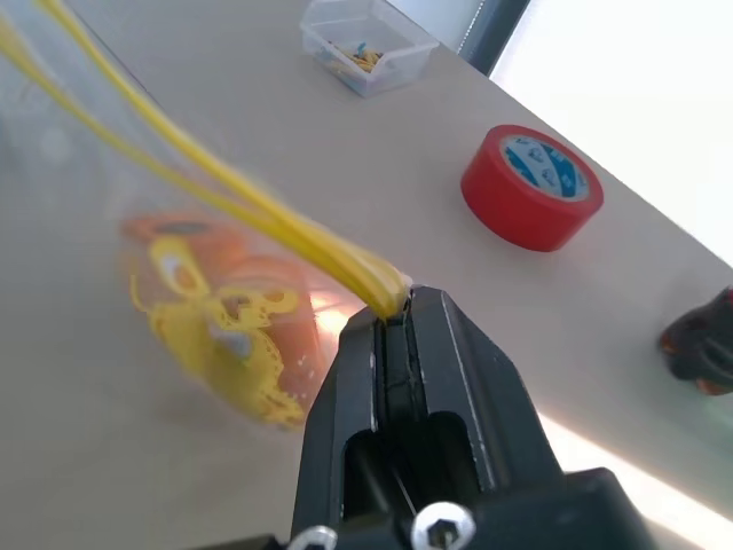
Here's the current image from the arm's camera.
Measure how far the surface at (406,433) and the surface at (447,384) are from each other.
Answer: 1.0 cm.
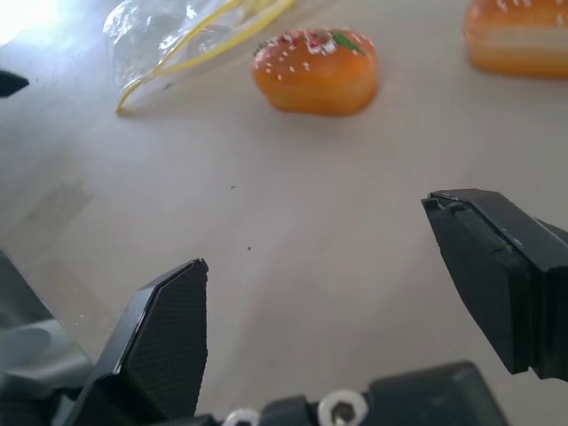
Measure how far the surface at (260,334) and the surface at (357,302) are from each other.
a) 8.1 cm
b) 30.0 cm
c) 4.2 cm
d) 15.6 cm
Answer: c)
